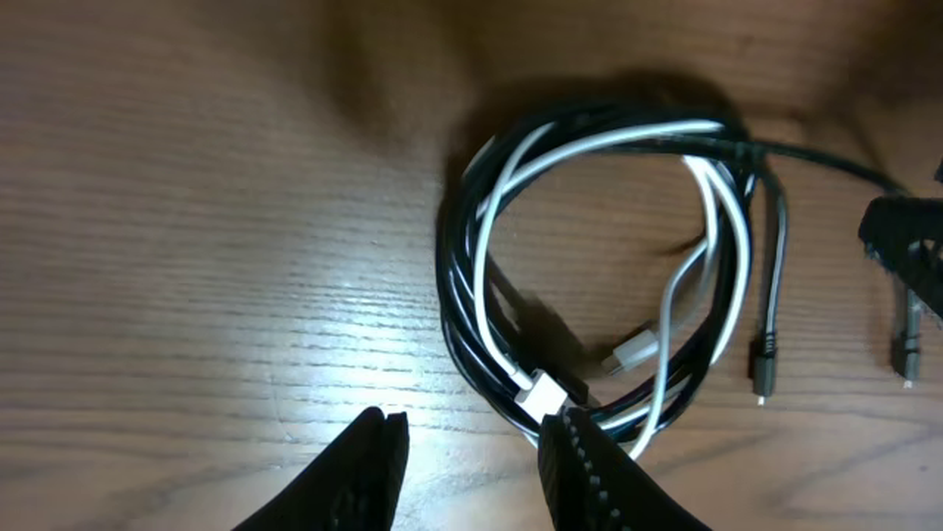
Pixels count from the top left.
Q: If the gripper must move toward the wood grain, should it shift right or left in the camera image?
A: left
Q: Going to the wood grain and then back again, does the gripper move leftward first, in the camera's view?
A: yes
